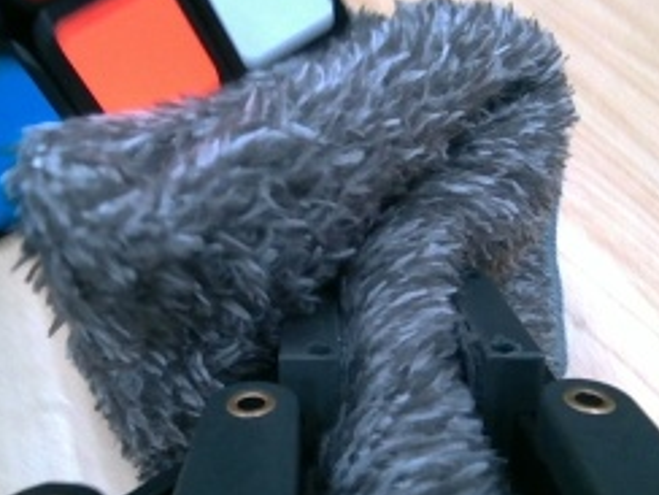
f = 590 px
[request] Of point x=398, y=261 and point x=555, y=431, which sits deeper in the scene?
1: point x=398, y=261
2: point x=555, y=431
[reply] 1
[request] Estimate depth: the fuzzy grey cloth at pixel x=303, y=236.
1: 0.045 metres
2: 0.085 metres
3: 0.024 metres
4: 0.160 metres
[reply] 2
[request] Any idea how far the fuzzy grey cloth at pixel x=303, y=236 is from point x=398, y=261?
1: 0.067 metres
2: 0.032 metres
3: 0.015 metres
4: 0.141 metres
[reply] 3
